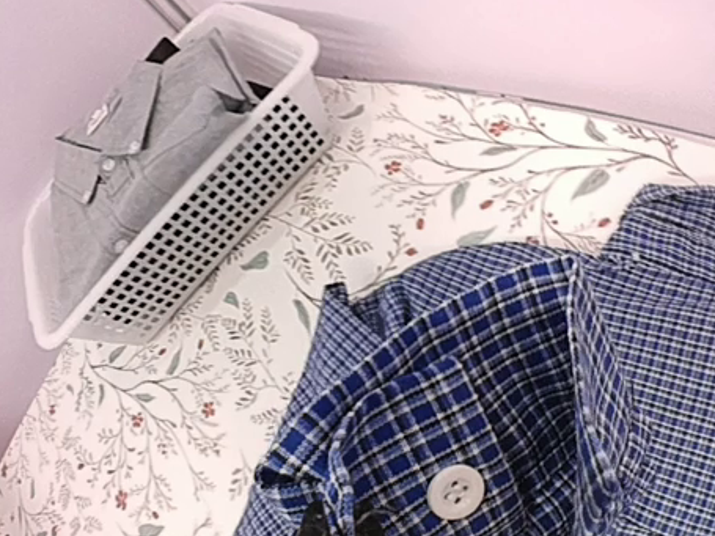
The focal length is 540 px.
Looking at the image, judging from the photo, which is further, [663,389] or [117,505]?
[117,505]

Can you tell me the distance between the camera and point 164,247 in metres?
0.408

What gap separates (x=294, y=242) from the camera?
451 mm

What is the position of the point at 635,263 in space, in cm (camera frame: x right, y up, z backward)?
(16.3, 0.2, -28.5)

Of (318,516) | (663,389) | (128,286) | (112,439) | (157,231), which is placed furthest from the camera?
(112,439)

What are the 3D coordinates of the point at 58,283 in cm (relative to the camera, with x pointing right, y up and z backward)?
(-27.1, -1.6, -43.6)

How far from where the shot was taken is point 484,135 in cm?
40.1

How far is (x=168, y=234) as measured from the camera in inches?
15.86

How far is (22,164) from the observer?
52.6 centimetres

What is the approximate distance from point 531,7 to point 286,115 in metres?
0.203

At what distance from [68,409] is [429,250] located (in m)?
0.419

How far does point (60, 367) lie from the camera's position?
553mm

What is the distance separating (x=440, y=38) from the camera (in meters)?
0.408

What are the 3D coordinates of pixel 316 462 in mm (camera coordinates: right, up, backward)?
(-7, -36, -96)

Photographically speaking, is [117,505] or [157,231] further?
[117,505]

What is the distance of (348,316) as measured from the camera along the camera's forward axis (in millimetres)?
371

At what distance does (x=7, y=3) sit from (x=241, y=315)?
1.418ft

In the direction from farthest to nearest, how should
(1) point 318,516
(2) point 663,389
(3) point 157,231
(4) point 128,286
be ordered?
(4) point 128,286
(3) point 157,231
(2) point 663,389
(1) point 318,516

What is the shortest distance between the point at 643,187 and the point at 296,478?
30.7 centimetres

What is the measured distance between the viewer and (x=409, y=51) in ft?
1.469

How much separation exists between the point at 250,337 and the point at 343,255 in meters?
0.101

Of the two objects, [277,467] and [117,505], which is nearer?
[277,467]

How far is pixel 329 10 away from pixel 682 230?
0.351 metres
